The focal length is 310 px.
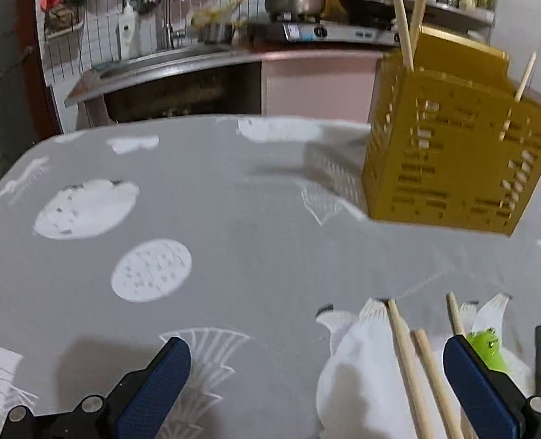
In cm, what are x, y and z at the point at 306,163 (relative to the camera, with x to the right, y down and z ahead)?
(3.6, -5.7, 31.3)

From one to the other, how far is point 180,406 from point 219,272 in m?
0.094

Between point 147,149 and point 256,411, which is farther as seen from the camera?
point 147,149

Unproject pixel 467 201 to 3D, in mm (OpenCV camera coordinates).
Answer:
(164, -19, 224)

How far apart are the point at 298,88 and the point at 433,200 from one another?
3.129ft

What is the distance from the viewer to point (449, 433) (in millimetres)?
113

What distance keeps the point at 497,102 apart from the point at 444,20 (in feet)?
6.470

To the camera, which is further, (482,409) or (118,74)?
(118,74)

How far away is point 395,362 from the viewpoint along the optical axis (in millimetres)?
151

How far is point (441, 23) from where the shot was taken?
1470mm

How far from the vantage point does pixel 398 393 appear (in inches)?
5.36

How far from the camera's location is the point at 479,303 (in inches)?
6.95

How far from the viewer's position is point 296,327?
0.174 metres

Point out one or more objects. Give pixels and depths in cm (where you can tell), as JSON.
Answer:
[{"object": "green-handled utensil", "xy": [488, 343], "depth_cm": 13.9}, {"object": "sink", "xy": [175, 59]}, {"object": "black stick", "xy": [540, 361], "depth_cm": 13.2}, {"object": "yellow slotted utensil holder", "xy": [457, 155], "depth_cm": 20.1}]

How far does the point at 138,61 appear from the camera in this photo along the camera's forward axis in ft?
3.120

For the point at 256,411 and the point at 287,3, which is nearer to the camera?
the point at 256,411

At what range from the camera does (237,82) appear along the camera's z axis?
105.3 cm

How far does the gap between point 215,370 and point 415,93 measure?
0.695 ft
